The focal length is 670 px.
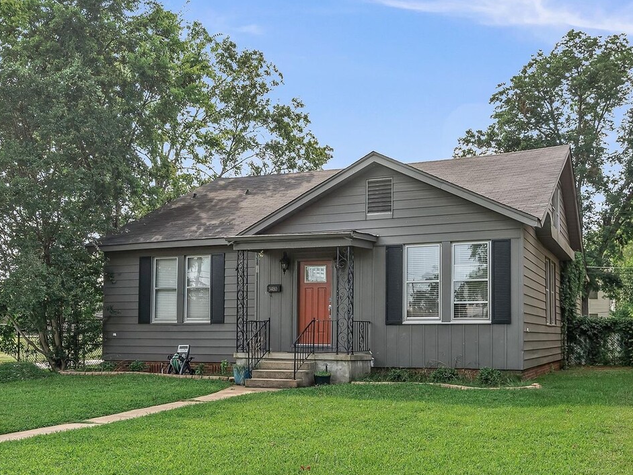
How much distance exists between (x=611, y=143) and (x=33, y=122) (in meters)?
23.4

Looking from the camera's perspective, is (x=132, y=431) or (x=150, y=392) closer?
(x=132, y=431)

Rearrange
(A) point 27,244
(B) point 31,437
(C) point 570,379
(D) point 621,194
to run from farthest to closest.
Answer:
(D) point 621,194
(A) point 27,244
(C) point 570,379
(B) point 31,437

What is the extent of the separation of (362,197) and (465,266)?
2.63m

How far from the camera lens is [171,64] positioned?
18.2 m

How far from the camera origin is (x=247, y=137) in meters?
30.3

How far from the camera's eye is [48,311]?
1514 centimetres

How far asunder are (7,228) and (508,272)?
11015 millimetres

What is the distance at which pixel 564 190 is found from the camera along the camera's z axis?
1694cm

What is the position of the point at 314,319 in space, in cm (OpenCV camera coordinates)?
(-3, 151, 1223)

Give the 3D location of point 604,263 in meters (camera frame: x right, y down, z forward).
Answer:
(13.30, 1.19, 30.27)

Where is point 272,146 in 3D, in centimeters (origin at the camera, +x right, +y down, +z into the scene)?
(-200, -414, 3068)

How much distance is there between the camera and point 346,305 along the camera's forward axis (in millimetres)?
13282

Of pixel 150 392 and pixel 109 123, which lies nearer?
pixel 150 392

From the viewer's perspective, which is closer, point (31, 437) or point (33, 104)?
point (31, 437)

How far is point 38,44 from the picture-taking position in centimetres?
1663

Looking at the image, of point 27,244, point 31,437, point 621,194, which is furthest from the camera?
point 621,194

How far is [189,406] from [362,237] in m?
4.96

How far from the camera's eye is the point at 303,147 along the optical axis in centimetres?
3123

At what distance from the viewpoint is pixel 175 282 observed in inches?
617

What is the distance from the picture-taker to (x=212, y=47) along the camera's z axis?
2885 centimetres

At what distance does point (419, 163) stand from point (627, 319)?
7.11 meters

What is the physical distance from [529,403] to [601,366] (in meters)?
9.82
